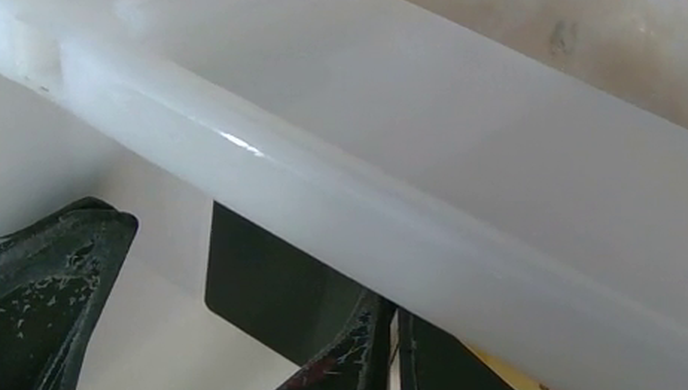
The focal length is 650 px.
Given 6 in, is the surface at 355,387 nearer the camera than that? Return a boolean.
true
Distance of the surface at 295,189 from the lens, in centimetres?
The camera is 7.6 cm from the surface at 295,189.
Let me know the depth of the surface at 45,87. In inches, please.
The surface at 45,87 sits about 3.2 in away.
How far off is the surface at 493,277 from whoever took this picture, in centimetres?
Estimated at 7.1 cm.
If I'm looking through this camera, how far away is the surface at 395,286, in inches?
Maybe 3.1 in.
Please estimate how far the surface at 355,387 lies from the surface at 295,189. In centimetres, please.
Looks like 2.9 cm.
